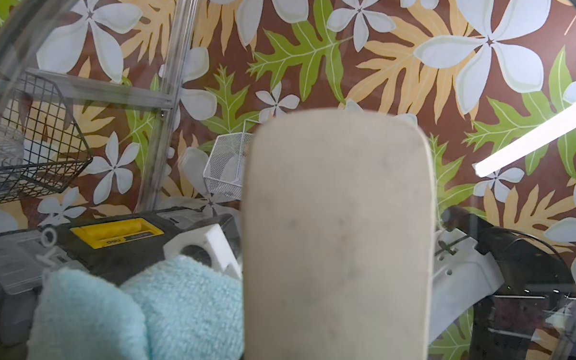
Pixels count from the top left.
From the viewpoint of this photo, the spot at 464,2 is 60.4 centimeters away.
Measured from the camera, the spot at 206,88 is 80.7 centimeters away.
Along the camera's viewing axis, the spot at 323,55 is 70.8 centimeters out.
